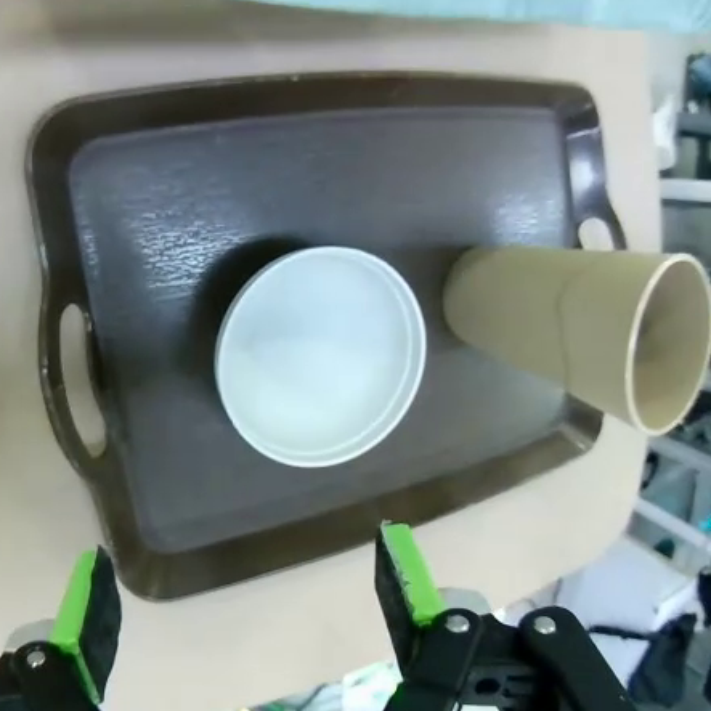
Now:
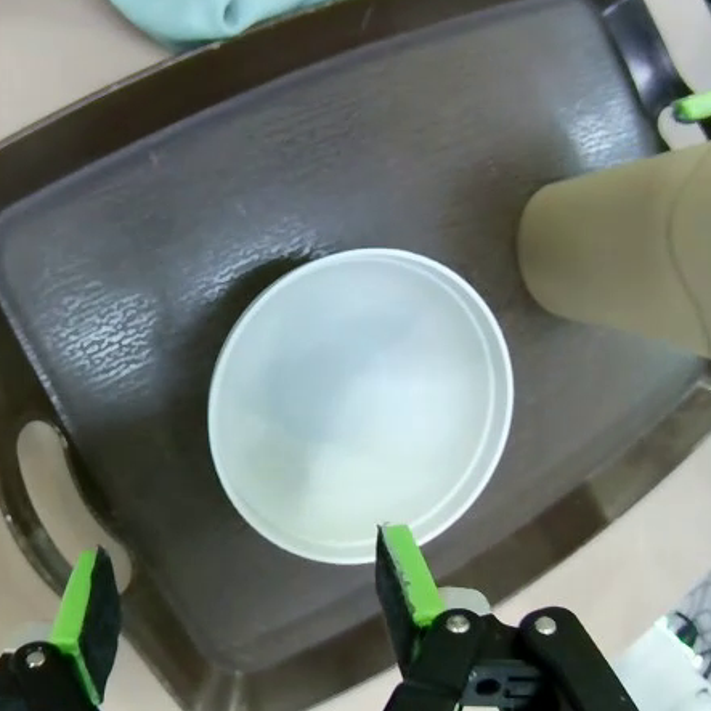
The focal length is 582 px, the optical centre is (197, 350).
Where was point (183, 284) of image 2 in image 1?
[212, 236]
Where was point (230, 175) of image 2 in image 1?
[267, 169]
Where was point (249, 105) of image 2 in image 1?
[295, 123]
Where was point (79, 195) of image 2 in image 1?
[158, 145]
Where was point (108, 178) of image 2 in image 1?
[183, 141]
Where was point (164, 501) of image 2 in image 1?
[147, 398]
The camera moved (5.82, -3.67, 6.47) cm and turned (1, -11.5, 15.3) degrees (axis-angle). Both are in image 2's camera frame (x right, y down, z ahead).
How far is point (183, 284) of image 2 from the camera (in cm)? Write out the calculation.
In image 1: (212, 236)
Lens distortion: small
Corrected for the turn = (212, 236) rotated by (-1, 11.5, -15.3) degrees = (299, 229)
Shift in x = 299 - 183 = 116 px
Pixels from centre = 299 - 197 = 102 px
Depth = (focal length × move right - pixels from centre × move ahead) / shift = (582 × 5.82 - 102 × 6.47) / 116 = (3387.24 - 659.94) / 116 = 2727.3 / 116 = 23.5 cm
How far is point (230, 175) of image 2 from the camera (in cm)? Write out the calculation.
In image 1: (267, 169)
Lens distortion: too large to triangulate
Depth ≈ 23.5 cm
